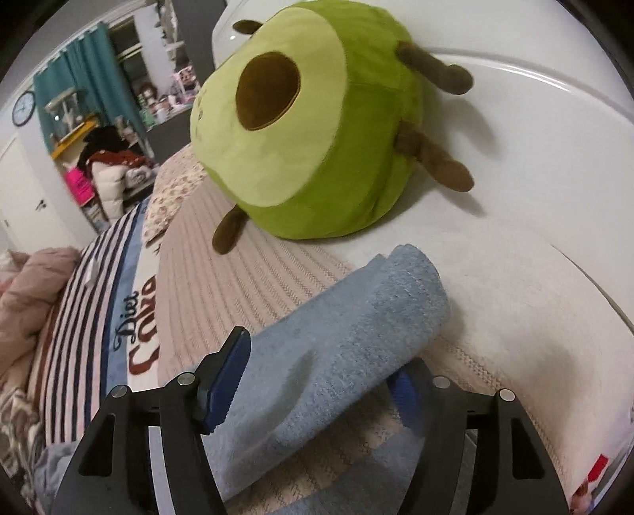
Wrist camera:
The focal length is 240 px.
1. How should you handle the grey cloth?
Pinch a raised fold of it gently and lift slowly so it doesn't snag the knitted blanket underneath.
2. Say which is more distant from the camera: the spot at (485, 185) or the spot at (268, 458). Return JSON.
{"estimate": "spot at (485, 185)"}
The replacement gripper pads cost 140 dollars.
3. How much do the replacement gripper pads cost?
The replacement gripper pads cost 140 dollars.
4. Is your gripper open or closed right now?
Open, around grey cloth
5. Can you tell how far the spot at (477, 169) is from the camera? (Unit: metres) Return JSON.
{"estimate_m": 0.177}
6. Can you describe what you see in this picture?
A two-fingered gripper is positioned around a grey cloth on a bed, with a green stuffed toy and a striped blanket nearby and a cluttered room in the background.
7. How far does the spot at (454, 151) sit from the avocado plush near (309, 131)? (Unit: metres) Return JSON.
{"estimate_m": 0.143}
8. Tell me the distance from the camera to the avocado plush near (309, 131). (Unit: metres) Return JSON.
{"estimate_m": 0.176}
